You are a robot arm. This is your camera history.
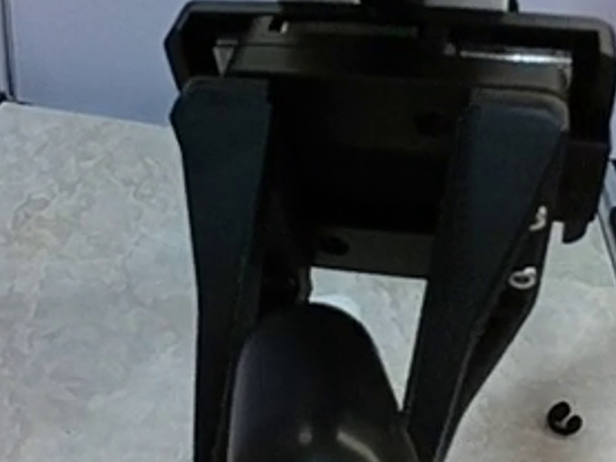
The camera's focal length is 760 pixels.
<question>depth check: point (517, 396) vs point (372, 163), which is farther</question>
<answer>point (517, 396)</answer>
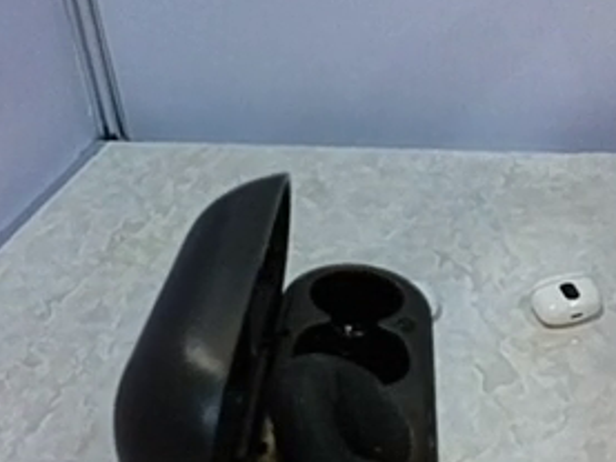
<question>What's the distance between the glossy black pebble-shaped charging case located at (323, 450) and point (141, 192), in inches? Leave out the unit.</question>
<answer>30.1</answer>
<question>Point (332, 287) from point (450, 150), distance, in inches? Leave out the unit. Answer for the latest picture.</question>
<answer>30.7</answer>
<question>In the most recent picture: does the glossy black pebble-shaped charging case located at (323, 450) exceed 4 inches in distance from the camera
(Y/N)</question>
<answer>N</answer>
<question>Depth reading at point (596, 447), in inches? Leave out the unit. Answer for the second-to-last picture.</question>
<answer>20.8</answer>
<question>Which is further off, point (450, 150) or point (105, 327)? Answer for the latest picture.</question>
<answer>point (450, 150)</answer>
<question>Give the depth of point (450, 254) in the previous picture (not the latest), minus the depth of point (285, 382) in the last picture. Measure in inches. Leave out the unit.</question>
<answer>1.8</answer>
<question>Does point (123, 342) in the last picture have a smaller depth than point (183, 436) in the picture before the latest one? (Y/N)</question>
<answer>N</answer>
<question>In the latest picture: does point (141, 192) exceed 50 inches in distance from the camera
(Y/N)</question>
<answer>N</answer>
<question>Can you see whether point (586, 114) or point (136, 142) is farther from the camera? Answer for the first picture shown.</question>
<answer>point (136, 142)</answer>
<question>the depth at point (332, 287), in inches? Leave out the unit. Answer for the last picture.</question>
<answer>4.8</answer>
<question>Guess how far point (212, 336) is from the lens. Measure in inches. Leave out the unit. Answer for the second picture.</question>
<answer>3.2</answer>
